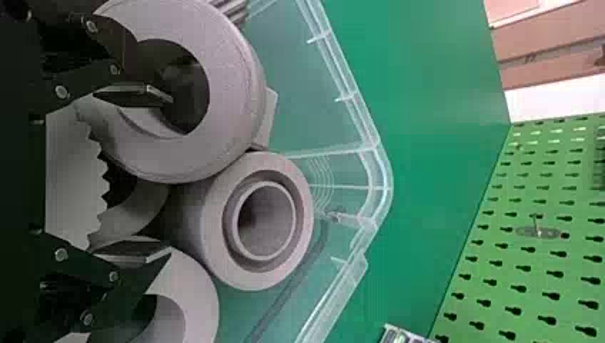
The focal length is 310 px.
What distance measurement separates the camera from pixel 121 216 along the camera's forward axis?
0.202m

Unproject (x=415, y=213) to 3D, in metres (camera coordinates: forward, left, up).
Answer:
(0.580, -0.211, -0.074)

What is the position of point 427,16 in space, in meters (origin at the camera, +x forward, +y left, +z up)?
(0.627, -0.253, 0.324)

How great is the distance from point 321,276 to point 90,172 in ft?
0.533

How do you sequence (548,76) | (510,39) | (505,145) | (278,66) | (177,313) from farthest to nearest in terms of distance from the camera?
(510,39), (548,76), (505,145), (278,66), (177,313)

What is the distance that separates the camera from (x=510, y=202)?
76.5 centimetres

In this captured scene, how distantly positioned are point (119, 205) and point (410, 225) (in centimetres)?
48.9

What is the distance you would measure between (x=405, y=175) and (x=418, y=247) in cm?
14.5

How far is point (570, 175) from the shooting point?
0.743 m

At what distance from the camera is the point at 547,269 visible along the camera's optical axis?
598mm

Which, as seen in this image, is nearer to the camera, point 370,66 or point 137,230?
point 137,230

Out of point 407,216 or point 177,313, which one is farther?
point 407,216

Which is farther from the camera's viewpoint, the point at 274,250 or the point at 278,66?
the point at 278,66

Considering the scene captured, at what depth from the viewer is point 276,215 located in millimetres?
255

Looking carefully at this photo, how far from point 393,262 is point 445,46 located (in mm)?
491

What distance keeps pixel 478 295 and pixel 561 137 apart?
1.812 feet

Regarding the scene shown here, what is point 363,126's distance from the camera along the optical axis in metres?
0.244

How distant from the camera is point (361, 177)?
0.896ft

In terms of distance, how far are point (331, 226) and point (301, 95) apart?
11.5 cm

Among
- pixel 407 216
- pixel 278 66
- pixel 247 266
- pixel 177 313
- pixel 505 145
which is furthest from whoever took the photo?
pixel 505 145

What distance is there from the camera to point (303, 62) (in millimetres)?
234

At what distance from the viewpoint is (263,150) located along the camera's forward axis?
9.36 inches

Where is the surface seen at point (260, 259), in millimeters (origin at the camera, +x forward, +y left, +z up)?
(220, 31, -61)
